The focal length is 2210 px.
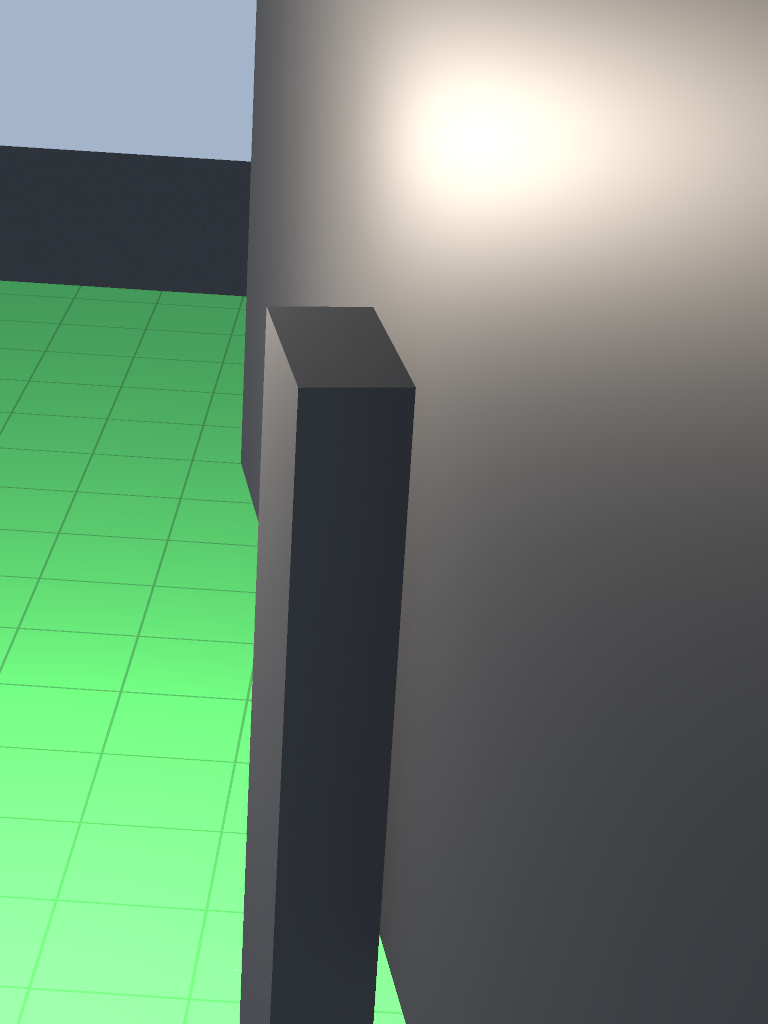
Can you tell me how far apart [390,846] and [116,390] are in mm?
785

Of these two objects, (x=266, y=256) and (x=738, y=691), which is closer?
(x=738, y=691)

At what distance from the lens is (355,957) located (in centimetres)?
52.0

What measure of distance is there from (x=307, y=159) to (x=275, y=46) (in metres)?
0.080

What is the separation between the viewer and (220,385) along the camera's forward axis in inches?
50.56

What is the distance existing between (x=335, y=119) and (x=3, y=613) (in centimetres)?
46.8

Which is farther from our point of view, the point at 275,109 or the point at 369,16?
the point at 275,109

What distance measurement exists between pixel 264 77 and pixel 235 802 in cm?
28.6

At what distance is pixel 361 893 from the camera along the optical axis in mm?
513

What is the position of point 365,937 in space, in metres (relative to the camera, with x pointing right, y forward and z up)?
(-0.004, 0.518, -0.100)

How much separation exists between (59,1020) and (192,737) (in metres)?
0.195

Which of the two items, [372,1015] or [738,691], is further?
[372,1015]

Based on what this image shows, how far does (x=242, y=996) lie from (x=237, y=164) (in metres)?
4.580

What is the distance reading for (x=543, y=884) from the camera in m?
0.370

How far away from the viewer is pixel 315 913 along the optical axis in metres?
0.513

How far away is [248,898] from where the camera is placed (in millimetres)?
563

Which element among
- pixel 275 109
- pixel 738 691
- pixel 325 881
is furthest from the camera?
pixel 275 109

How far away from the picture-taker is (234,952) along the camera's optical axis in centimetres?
75.8

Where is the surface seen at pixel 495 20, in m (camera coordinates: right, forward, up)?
(0.020, 0.396, 0.088)

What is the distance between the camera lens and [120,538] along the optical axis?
107.5 cm

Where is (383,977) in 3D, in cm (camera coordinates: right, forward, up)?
(0.0, 75.0, -15.8)

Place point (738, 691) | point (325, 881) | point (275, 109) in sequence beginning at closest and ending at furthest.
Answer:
point (738, 691) < point (325, 881) < point (275, 109)

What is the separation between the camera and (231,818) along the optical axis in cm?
84.0
